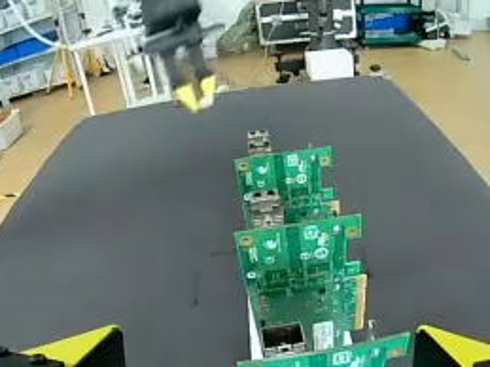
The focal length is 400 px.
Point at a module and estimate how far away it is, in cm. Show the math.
Position in the image: (305, 292)
Edges: (248, 294), (364, 278)
Span in the image = √((364 - 248)² + (294 - 278)²) = 117 px
Physical span ≈ 6.7 cm
Distance = focal length · physical span / span in the image = 400 · 6.7 / 117 = 22.9 cm
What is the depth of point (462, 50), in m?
3.48
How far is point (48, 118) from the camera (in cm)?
320.8
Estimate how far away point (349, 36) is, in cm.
325.9
